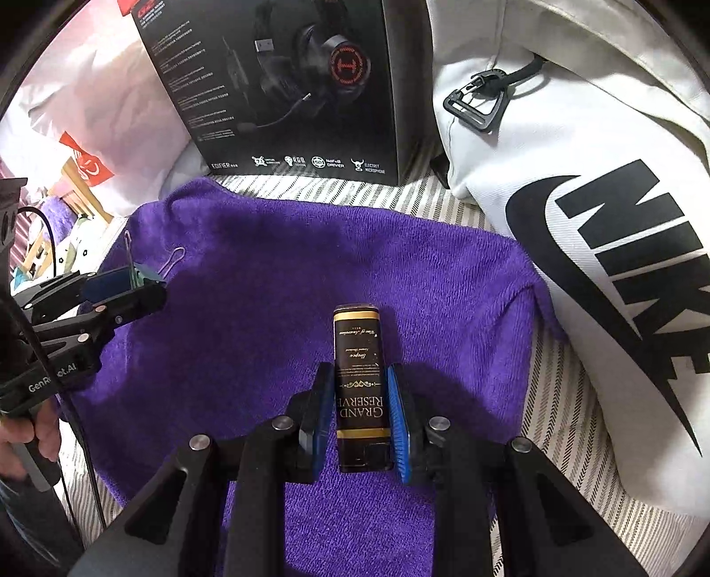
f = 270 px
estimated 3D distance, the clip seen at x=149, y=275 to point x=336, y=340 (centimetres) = 14
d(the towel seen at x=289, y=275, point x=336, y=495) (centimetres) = 13
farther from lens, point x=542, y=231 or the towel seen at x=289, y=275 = towel seen at x=289, y=275
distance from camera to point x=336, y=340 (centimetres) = 13
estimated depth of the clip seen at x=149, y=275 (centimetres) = 14
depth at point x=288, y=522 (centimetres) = 10
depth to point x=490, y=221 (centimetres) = 13
